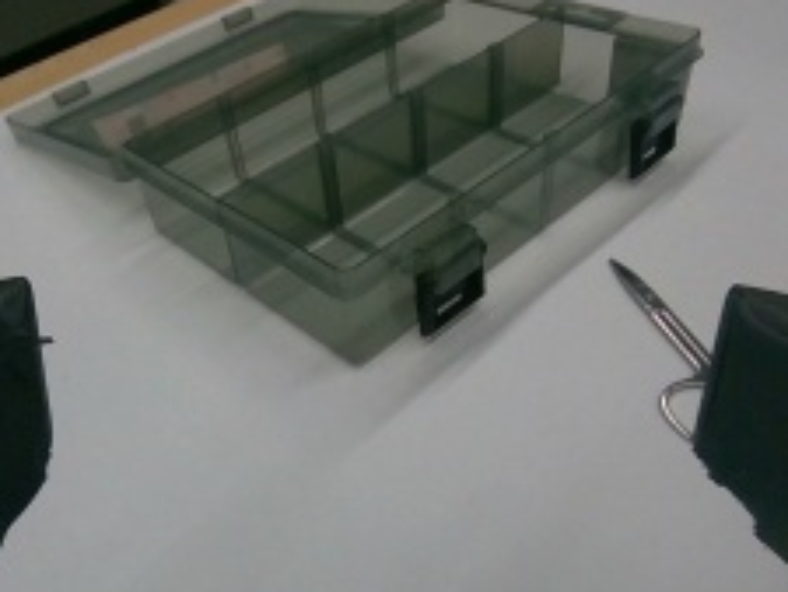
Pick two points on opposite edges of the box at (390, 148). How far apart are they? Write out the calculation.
True size ≈ 21.8 cm
Opposite edges: (181, 240), (672, 25)
Size in the image = √((672 - 181)² + (240 - 25)²) = 536 px
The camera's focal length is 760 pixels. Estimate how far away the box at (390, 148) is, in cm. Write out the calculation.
Depth = focal length × true size / size in the image = 760 × 21.8 / 536 = 30.9 cm
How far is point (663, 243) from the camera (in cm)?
27.3
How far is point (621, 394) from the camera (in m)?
0.225
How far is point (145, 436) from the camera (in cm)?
23.8
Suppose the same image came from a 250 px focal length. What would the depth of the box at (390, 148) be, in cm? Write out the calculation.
Depth = focal length × true size / size in the image = 250 × 21.8 / 536 = 10.2 cm
